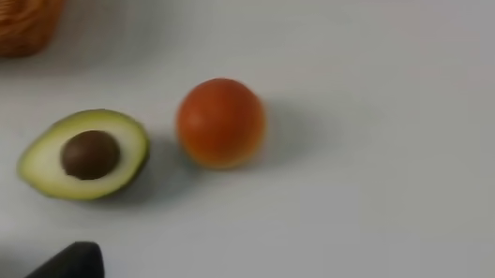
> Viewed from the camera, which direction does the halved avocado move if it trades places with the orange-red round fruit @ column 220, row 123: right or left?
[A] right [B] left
[A] right
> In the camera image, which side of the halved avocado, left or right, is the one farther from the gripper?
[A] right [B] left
[B] left
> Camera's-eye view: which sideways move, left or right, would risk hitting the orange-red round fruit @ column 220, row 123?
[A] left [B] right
[A] left
